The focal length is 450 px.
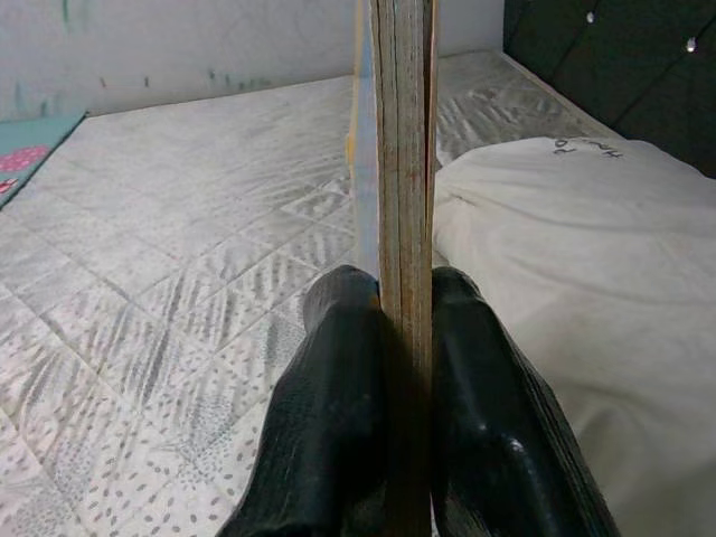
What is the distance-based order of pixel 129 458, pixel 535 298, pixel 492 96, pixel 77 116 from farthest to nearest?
pixel 77 116
pixel 492 96
pixel 129 458
pixel 535 298

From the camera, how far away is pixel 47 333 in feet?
2.157

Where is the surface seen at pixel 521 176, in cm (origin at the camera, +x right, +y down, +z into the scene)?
(19.8, -10.5, 54.6)

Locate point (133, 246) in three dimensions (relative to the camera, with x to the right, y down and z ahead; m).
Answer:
(-0.399, -0.029, 0.797)

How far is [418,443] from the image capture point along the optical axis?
0.236 ft

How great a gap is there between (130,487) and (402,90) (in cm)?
52.5

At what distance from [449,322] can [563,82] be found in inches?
45.21

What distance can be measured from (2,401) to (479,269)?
0.614 meters

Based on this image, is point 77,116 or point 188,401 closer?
point 188,401

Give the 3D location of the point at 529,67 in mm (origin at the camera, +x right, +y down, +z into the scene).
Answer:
(447, -510, 1174)

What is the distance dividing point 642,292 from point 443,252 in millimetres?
273

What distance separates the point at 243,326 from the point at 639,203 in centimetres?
48.9

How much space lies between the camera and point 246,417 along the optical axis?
50.7 cm

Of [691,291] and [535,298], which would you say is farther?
[535,298]

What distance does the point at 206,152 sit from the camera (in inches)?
41.71

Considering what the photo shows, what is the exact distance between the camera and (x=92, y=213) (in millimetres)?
912

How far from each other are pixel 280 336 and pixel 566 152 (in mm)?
436

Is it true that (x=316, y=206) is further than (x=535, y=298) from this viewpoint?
Yes

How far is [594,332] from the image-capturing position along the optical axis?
35.8 cm

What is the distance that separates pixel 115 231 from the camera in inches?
33.38

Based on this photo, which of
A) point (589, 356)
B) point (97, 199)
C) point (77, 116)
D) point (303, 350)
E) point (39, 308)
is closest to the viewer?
point (303, 350)

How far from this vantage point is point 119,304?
684 millimetres

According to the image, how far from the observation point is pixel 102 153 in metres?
1.141
